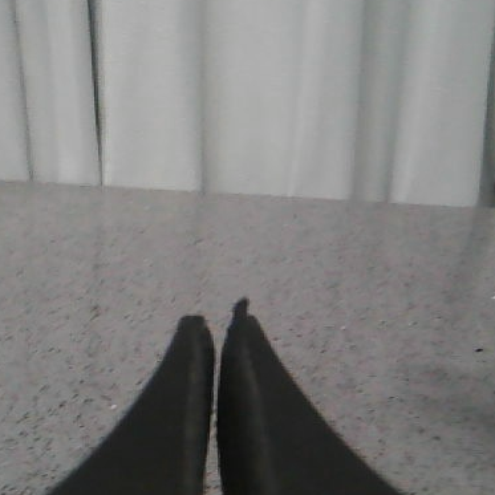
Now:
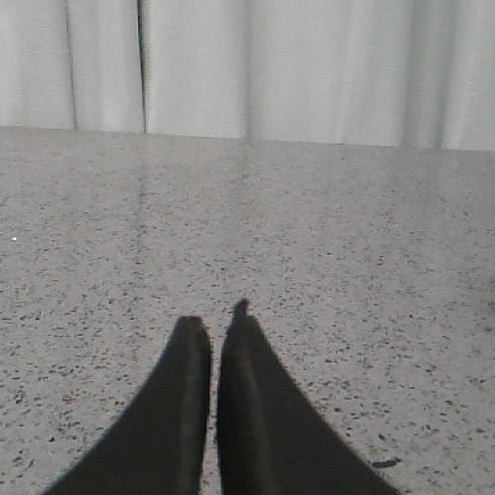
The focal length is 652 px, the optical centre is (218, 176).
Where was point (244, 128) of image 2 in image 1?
[200, 180]
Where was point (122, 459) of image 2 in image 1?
on the gripper
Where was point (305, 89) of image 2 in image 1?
[259, 143]
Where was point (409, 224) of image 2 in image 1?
[354, 300]
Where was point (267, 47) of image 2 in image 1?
[222, 101]
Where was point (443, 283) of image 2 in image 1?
[382, 374]
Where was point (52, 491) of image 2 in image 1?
on the gripper
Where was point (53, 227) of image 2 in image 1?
[5, 311]
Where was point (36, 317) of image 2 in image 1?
out of view
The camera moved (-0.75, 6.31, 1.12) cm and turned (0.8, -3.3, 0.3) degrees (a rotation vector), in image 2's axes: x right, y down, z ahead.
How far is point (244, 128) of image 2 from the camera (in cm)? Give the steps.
Same point in image 1: (200, 180)
Lens distortion: small
Without the rotation = (200, 180) rotated by (-0.8, 3.3, -0.3) degrees = (238, 189)
Disparity in y = 189 - 128 = 61 px
Pixels from centre = 189 - 176 = 13 px
Depth = (focal length * move down - pixels from centre * move ahead) / disparity = (652 * 6.31 - 13 * 1.12) / 61 = (4114.12 - 14.56) / 61 = 4099.56 / 61 = 67.2 cm
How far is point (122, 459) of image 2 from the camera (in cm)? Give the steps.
Same point in image 1: it moves with the camera, so can't triangulate
Depth by eye ~ 7.1 cm
